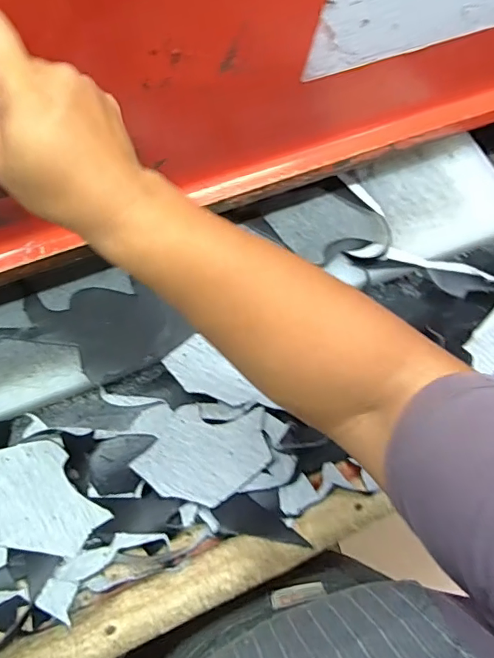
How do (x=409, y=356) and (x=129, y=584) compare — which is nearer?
(x=409, y=356)

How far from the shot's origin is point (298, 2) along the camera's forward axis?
1.113 ft

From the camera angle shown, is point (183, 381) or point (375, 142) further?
point (375, 142)

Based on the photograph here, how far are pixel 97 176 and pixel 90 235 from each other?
33 mm

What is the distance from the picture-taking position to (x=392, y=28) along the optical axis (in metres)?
0.410

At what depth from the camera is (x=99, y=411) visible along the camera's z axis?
0.492m

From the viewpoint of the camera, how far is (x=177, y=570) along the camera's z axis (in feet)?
1.370

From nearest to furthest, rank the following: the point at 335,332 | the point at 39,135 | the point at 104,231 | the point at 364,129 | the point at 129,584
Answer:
the point at 39,135
the point at 104,231
the point at 335,332
the point at 129,584
the point at 364,129

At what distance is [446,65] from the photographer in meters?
0.518

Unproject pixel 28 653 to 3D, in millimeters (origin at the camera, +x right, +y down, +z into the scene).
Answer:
(-174, 258, 375)

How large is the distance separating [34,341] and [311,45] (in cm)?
36.3

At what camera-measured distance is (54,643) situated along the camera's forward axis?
381mm

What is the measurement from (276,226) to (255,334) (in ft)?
0.995

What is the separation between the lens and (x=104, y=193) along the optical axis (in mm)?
256

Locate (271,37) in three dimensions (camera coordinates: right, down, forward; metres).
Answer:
(0.017, -0.216, 0.358)

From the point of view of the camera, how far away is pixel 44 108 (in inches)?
9.05

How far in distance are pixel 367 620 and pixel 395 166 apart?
520 millimetres

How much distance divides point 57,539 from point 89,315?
0.700ft

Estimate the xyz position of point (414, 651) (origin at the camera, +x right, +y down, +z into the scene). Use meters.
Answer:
(0.073, 0.144, 0.228)

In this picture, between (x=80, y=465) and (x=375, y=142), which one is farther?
(x=375, y=142)

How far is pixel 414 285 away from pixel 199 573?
15.96 inches

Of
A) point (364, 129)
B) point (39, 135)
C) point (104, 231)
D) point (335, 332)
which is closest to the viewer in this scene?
point (39, 135)

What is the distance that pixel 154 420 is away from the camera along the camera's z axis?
493mm
